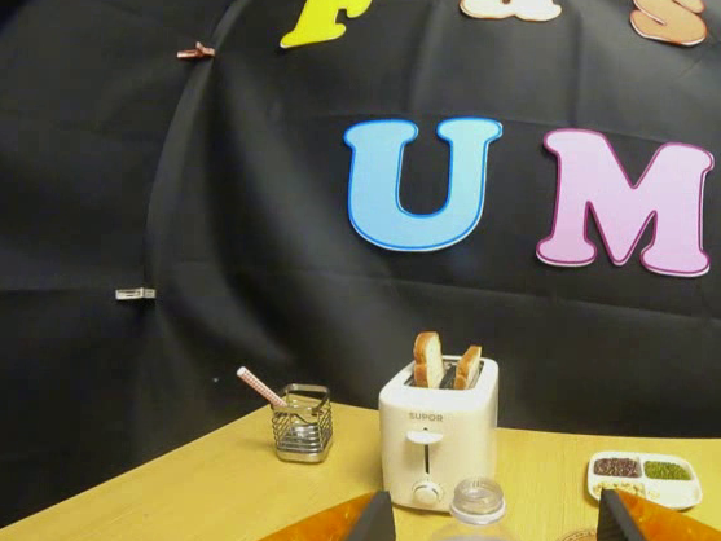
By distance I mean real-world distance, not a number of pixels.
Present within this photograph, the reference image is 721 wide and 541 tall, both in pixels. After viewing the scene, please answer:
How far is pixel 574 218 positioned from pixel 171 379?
99.5cm

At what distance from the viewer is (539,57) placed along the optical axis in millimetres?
749

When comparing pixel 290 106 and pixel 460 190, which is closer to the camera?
pixel 460 190

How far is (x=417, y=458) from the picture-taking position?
391 millimetres

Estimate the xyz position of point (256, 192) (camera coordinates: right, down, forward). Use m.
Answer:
(-0.237, -0.197, 0.912)

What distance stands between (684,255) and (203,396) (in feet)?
3.582

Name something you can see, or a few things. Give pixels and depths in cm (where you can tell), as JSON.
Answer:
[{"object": "white toaster", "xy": [436, 438], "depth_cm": 37.3}, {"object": "wooden table", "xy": [183, 515], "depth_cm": 39.3}, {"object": "divided dish", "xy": [642, 479], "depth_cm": 37.8}, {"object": "wire holder", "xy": [302, 426]}]

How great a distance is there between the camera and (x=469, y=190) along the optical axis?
2.502 feet

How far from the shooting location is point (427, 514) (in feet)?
1.289

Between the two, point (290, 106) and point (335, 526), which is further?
point (290, 106)

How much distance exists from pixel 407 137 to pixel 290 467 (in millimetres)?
700

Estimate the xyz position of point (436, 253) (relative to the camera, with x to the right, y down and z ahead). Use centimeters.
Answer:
(13.9, -3.7, 77.4)

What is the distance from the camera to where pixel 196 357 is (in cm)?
94.1

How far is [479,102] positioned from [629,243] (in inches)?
17.29

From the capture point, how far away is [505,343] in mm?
720

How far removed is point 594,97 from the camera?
2.296 ft

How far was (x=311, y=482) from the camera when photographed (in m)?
0.491

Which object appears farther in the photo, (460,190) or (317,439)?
(460,190)
